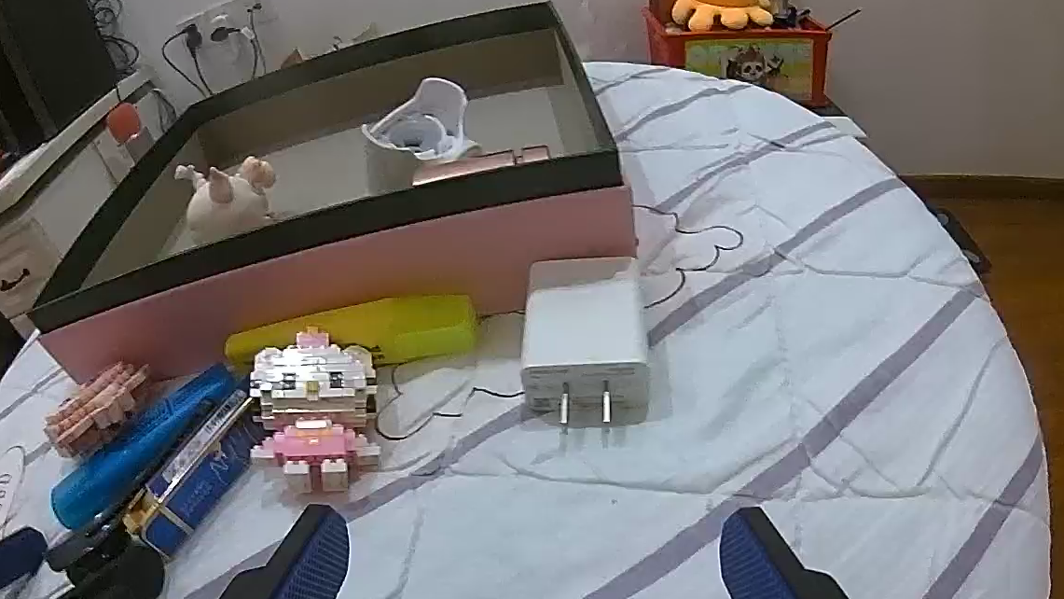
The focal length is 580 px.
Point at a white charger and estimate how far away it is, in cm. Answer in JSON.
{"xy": [586, 317], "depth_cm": 18.1}
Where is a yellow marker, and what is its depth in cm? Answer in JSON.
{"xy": [414, 326], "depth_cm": 20.0}
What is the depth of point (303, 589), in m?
0.091
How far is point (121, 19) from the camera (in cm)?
91.8
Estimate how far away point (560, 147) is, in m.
0.291
